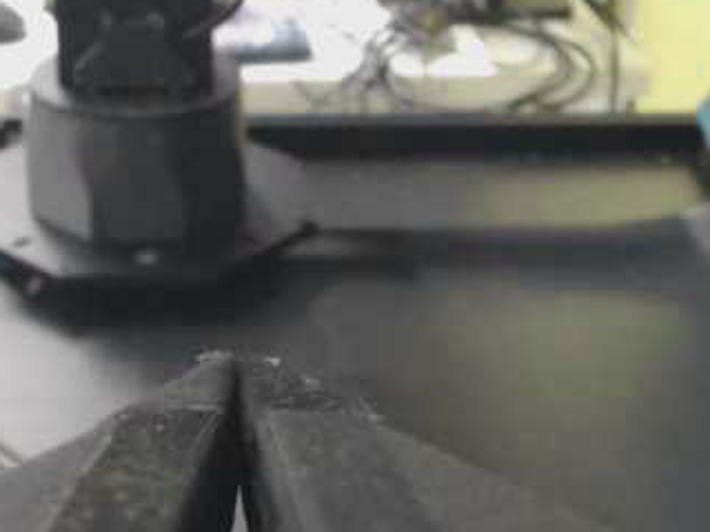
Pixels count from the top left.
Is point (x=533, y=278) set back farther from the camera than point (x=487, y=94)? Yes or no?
No
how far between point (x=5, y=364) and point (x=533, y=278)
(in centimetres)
Approximately 26.4 cm
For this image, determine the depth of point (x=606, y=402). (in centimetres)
Approximately 62.7 cm
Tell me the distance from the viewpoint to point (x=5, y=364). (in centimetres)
Approximately 61.3 cm
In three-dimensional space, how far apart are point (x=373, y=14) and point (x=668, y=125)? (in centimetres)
Approximately 36.5 cm
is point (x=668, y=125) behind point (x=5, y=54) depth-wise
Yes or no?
No
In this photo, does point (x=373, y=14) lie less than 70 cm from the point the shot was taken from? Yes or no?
No
